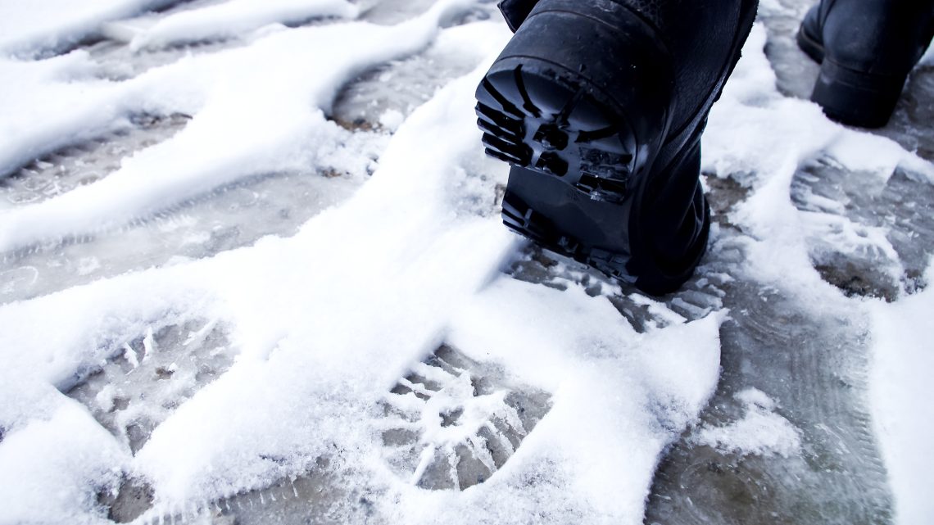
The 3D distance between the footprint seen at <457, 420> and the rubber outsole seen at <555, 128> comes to 17.7 cm.
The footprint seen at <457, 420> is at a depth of 49.4 cm.
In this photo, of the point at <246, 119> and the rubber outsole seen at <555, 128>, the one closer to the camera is the rubber outsole seen at <555, 128>.
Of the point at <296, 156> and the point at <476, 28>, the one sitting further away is the point at <476, 28>.
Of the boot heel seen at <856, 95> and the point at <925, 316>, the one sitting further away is the boot heel seen at <856, 95>.
